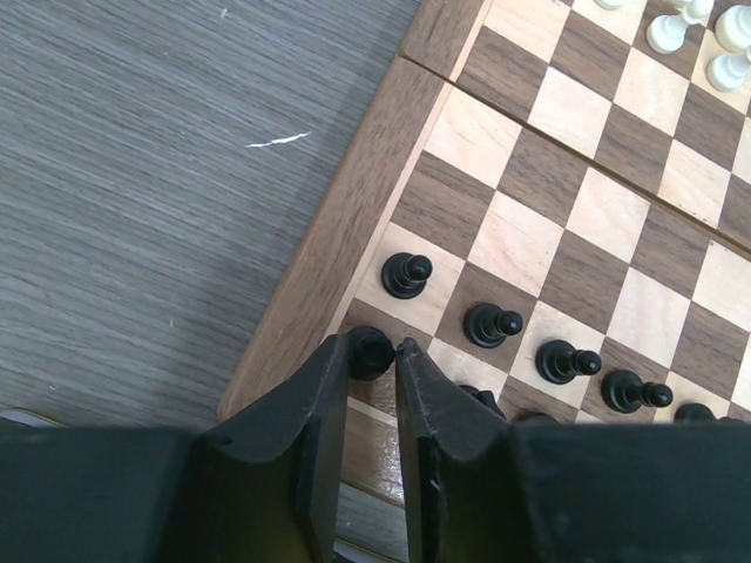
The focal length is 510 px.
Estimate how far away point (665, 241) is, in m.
0.200
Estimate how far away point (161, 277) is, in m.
0.181
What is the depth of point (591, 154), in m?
0.197
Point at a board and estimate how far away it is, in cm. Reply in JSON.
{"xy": [539, 223], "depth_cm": 18.8}
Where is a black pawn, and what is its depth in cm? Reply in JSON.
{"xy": [562, 363], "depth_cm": 17.3}
